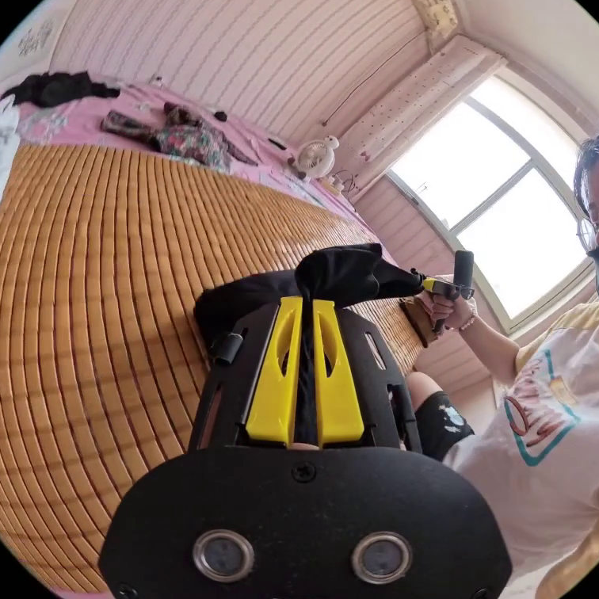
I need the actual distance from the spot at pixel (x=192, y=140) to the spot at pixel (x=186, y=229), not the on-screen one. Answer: The actual distance between the spot at pixel (x=192, y=140) and the spot at pixel (x=186, y=229) is close to 36.6 centimeters.
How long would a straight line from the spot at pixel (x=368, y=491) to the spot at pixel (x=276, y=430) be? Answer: Straight-line distance, the spot at pixel (x=368, y=491) to the spot at pixel (x=276, y=430): 3.2 centimeters.
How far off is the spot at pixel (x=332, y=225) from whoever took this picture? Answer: The spot at pixel (x=332, y=225) lies at roughly 95.1 centimeters from the camera.
